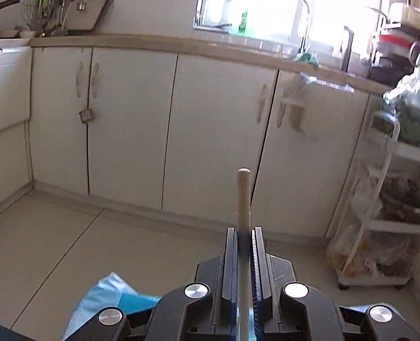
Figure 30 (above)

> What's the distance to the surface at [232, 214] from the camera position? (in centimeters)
roughly 119.4 centimeters
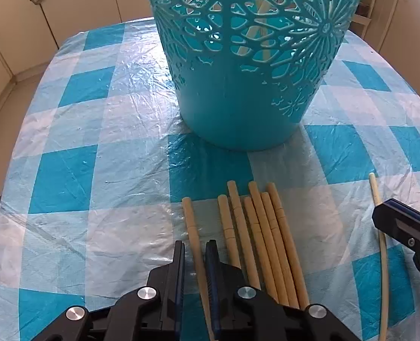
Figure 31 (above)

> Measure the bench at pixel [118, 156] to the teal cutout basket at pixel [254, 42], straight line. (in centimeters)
roughly 12.7 centimeters
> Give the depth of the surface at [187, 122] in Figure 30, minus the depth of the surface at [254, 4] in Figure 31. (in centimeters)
99.4 centimeters
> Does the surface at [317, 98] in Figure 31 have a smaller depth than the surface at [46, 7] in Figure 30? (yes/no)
yes
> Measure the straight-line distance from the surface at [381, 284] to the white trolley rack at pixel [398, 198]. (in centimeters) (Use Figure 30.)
roughly 38.0 centimeters
